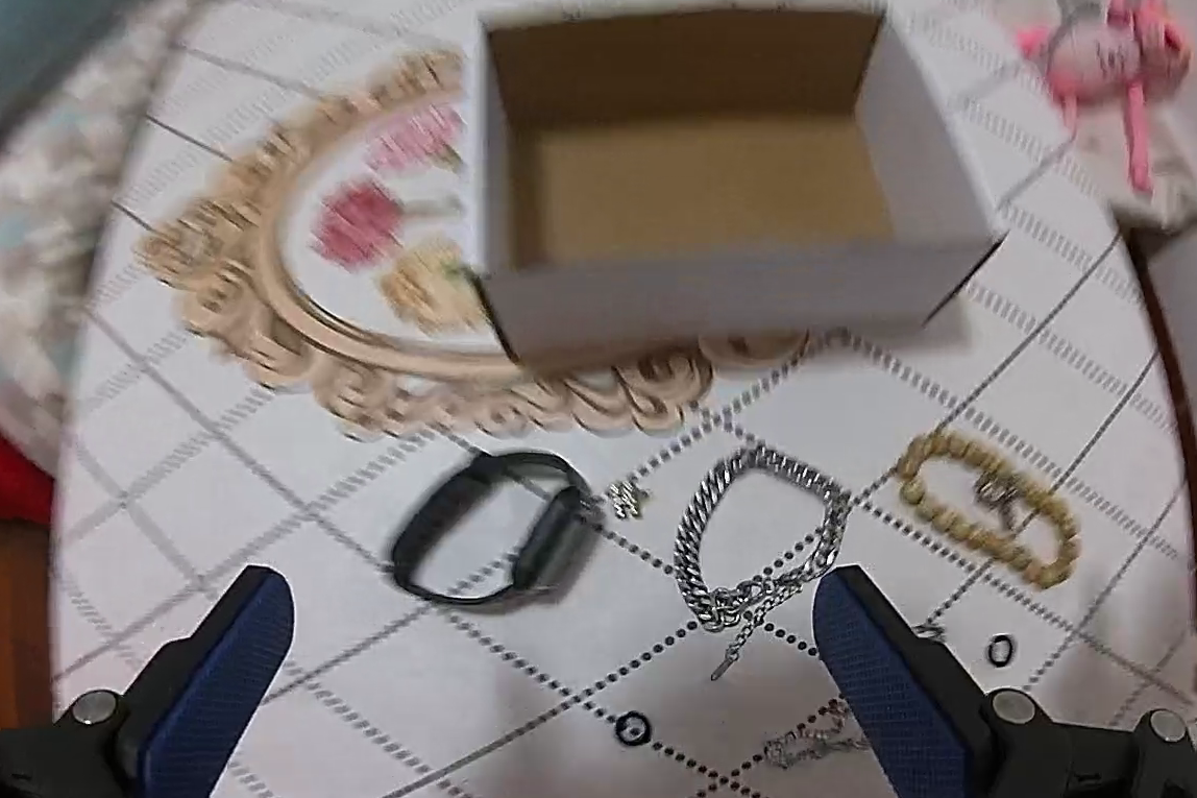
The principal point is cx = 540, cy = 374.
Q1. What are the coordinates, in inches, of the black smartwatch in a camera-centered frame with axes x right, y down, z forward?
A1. (0.0, 2.0, 7.8)

